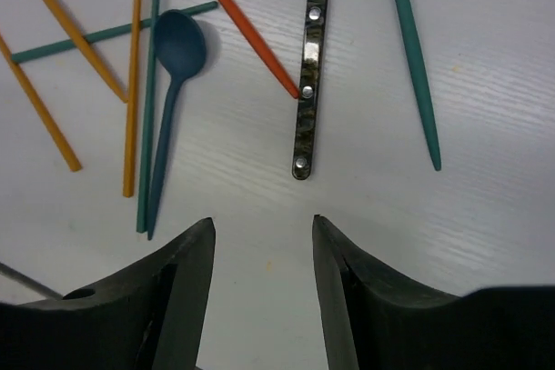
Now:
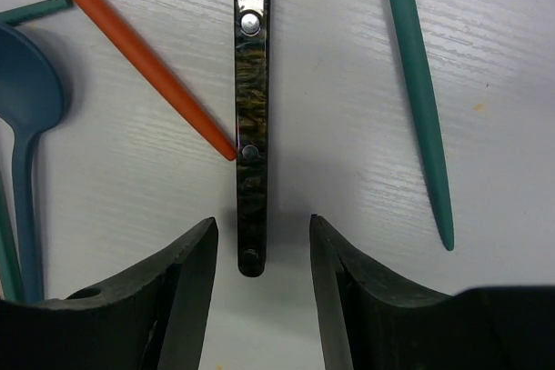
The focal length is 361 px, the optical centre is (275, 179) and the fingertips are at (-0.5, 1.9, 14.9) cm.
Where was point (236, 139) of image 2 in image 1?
[299, 83]
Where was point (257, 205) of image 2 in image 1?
[309, 127]
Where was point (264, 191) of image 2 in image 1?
[314, 117]
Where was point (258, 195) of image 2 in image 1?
[310, 120]
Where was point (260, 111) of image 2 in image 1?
[315, 65]
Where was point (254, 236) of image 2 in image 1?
[304, 149]
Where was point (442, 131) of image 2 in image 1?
[430, 85]
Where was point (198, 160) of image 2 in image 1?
[275, 99]
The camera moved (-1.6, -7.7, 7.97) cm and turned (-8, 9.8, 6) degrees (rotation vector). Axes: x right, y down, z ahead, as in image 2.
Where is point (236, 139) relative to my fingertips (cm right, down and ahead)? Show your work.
Same point in image 1: (299, 83)
Lens distortion: small
Corrected for the turn = (299, 83) rotated by (8, -9.8, -6) degrees = (223, 27)
Parallax in y = 27 - 139 = -112 px
Pixels from centre = 27 - 179 = -152 px
Depth = (focal length * move down - pixels from centre * move ahead) / parallax = (361 * (-7.7) - (-152) * 7.97) / (-112) = (-2779.7 - (-1211.44)) / (-112) = -1568.26 / (-112) = 14.0 cm
Right of the camera = (x - centre x) * depth / focal length = (236 - 275) * 14.0 / 361 = -1.5 cm
Down from the camera = (y - centre y) * depth / focal length = (139 - 179) * 14.0 / 361 = -1.6 cm
From the fingertips = (right, down, depth) - fingertips = (-1.5, -1.6, 14.0) - (-0.5, 1.9, 14.9) = (-1.0, -3.5, -0.9) cm
Between the fingers? no
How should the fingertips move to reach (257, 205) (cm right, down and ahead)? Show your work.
Same point in image 1: (309, 127)
Lens distortion: small
Corrected for the turn = (309, 127) rotated by (8, -9.8, -6) degrees = (239, 74)
Parallax in y = 74 - 205 = -131 px
Pixels from centre = 74 - 179 = -105 px
Depth = (focal length * move down - pixels from centre * move ahead) / parallax = (361 * (-7.7) - (-105) * 7.97) / (-131) = (-2779.7 - (-836.85)) / (-131) = -1942.85 / (-131) = 14.8 cm
Right of the camera = (x - centre x) * depth / focal length = (257 - 275) * 14.8 / 361 = -0.7 cm
Down from the camera = (y - centre y) * depth / focal length = (205 - 179) * 14.8 / 361 = 1.1 cm
From the fingertips = (right, down, depth) - fingertips = (-0.7, 1.1, 14.8) - (-0.5, 1.9, 14.9) = (-0.2, -0.8, -0.1) cm
Between the fingers? maybe
